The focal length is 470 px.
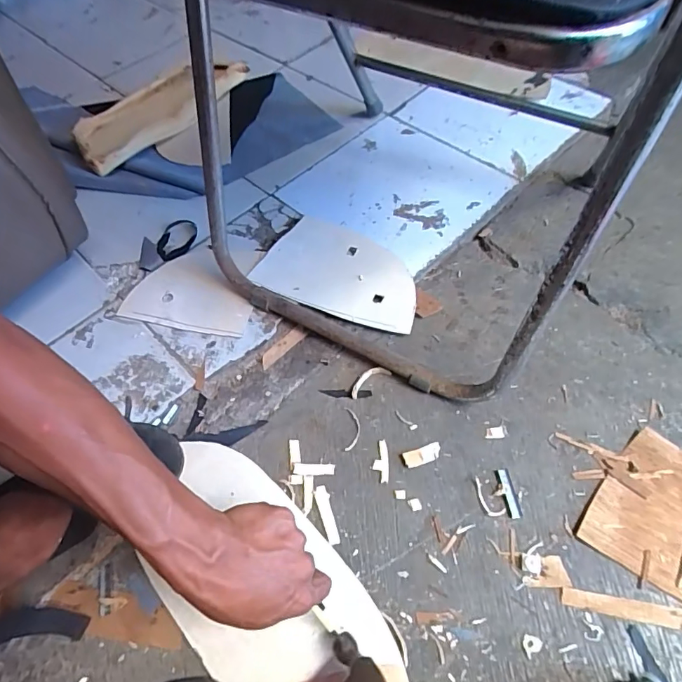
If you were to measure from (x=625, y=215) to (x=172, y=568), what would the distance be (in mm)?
771

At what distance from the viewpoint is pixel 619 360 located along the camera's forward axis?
607 mm

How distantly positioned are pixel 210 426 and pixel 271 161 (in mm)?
501

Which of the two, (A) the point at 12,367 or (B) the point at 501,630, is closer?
(A) the point at 12,367

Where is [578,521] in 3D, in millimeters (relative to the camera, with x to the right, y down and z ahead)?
(245, 186, 506)

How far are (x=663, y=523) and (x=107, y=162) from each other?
935 mm

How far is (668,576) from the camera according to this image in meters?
0.477

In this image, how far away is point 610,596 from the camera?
47.1 cm

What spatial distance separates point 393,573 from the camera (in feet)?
1.621

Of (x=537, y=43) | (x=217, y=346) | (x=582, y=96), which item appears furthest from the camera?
(x=582, y=96)

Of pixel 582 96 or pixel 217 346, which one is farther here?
pixel 582 96

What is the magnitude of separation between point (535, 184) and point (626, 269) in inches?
8.45

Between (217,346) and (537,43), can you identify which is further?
(217,346)

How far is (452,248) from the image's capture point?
72.3 cm

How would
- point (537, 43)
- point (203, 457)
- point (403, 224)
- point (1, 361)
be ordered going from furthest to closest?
point (403, 224) > point (203, 457) > point (1, 361) > point (537, 43)

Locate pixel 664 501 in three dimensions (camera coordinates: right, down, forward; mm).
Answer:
(337, 166, 512)

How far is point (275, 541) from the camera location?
0.380 meters

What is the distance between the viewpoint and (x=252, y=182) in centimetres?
81.1

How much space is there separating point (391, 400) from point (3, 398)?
1.353ft

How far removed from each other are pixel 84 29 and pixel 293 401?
115.5cm

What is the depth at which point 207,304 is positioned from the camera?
666 millimetres

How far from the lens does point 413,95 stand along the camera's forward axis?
82.7 cm

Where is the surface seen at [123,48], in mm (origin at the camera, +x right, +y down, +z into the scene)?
(-499, -671, 1043)
